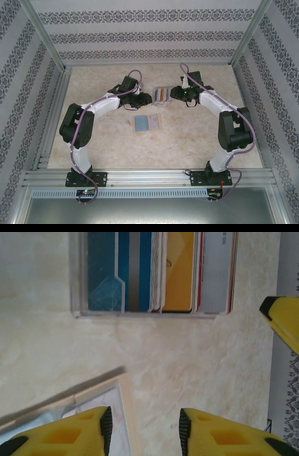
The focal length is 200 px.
Please report the distance between the lens and the credit cards at <178, 266>. A rough figure will do.
158 millimetres

If I'm looking through this camera, how far away is the surface at <16, 360>? A rough figure will do.
137 millimetres

What's the range from the camera to the surface at <151, 426>? A rough figure will do.
244 millimetres

I want the one farther from the camera, the surface at <91, 432> or the surface at <65, 378>.
the surface at <65, 378>

depth of the surface at <204, 265>
A rough figure will do.
172 millimetres

Let me check the distance from the credit cards at <178, 266> to the surface at <204, 265>. A rough figure will do.
29 millimetres

Estimate depth: the surface at <101, 255>. A rough figure will do.
152 millimetres

Report the depth value at the surface at <168, 295>. A rough figure will do.
162 millimetres

